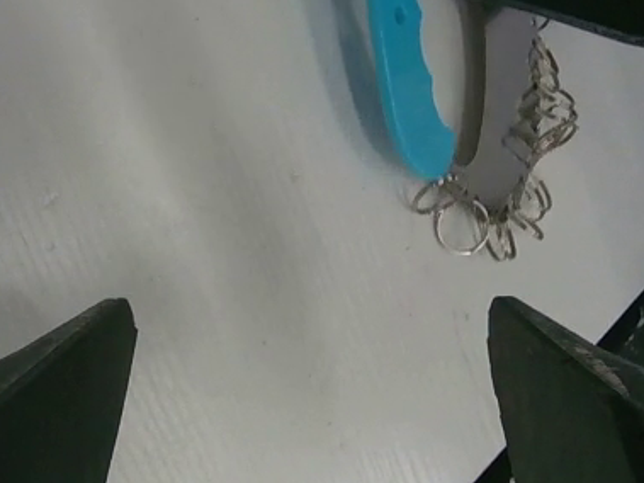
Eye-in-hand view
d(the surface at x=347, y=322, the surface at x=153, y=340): 7.4 cm
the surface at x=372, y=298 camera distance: 24.5 cm
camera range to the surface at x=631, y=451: 8.2 cm
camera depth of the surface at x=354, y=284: 23.9 cm
